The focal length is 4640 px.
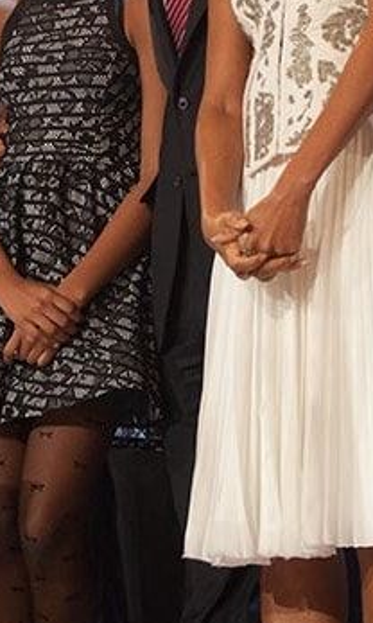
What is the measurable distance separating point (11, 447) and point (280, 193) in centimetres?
106

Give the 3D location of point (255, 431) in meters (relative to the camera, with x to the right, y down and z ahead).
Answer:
(0.09, 0.16, 6.12)

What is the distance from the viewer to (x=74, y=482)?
6.76 metres

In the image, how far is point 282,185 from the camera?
604 cm

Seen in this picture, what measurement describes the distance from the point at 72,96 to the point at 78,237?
24 cm

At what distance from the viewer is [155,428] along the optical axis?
23.4ft

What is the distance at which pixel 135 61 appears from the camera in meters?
7.37

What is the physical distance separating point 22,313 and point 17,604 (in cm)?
43

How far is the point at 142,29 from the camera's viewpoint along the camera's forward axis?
7330mm

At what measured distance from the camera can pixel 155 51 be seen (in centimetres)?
715

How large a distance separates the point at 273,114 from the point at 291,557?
61 centimetres

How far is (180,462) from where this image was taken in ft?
22.8

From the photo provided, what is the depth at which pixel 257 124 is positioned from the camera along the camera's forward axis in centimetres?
635

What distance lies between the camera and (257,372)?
6.15 metres

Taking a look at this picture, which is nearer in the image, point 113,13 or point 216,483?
point 216,483

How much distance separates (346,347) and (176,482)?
3.39 feet

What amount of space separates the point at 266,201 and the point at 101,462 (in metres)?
0.93

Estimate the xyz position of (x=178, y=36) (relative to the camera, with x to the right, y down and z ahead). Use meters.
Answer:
(-0.01, -0.42, 7.15)

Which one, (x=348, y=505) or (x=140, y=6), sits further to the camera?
(x=140, y=6)

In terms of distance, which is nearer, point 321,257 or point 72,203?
point 321,257

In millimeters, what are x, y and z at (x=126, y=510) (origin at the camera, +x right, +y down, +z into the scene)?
(-110, 364, 8490)
